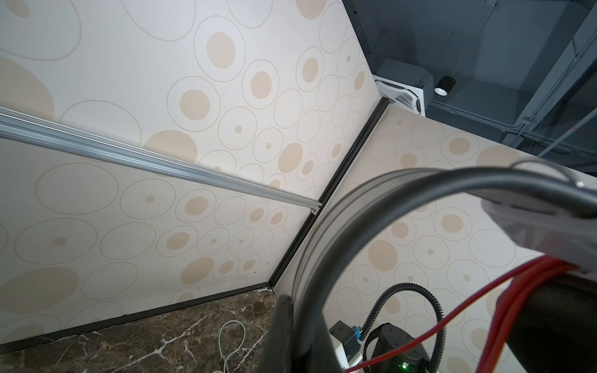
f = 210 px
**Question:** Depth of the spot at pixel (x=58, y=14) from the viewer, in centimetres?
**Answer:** 27.0 centimetres

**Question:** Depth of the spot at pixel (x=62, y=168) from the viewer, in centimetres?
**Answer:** 34.9 centimetres

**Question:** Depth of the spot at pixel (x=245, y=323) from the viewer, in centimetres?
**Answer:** 73.4 centimetres

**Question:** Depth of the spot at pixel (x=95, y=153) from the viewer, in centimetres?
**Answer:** 33.9 centimetres

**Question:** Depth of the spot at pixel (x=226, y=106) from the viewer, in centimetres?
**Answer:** 47.3 centimetres

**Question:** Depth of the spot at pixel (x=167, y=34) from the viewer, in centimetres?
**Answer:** 34.7 centimetres

